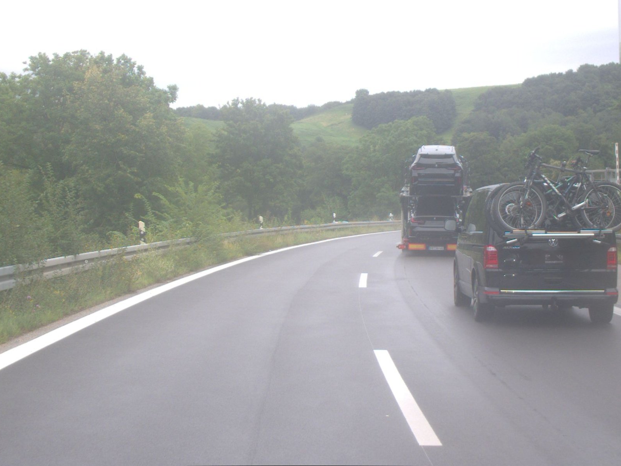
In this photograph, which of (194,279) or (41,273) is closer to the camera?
(41,273)

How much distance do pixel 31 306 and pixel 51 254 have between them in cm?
194

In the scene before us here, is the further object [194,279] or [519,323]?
[194,279]

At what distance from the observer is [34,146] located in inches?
2534

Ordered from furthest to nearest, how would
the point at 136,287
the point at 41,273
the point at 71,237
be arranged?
the point at 136,287
the point at 71,237
the point at 41,273

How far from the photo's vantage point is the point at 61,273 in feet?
63.7

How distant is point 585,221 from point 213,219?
22.1m

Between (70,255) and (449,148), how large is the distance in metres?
24.5

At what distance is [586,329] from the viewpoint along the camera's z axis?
16.6m

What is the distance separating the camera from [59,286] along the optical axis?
18.4 m

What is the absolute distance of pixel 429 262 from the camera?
4404cm

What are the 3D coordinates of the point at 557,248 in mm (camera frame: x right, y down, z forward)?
(3093, 190, 16662)

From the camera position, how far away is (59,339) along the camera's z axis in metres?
14.8

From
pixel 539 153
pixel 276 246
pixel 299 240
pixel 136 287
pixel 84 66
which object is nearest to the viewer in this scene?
pixel 539 153

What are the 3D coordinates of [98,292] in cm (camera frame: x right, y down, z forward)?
(-329, 91, 2062)

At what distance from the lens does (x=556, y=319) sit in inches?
646

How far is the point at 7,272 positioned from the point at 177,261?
11318 mm

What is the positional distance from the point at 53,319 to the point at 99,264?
6.18 m

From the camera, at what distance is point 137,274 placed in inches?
936

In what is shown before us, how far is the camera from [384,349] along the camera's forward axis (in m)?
14.1

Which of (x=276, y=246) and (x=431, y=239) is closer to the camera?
(x=431, y=239)

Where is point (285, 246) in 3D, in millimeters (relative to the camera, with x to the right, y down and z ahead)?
(-914, 495, 47687)

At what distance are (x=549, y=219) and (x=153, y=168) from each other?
40.0 metres
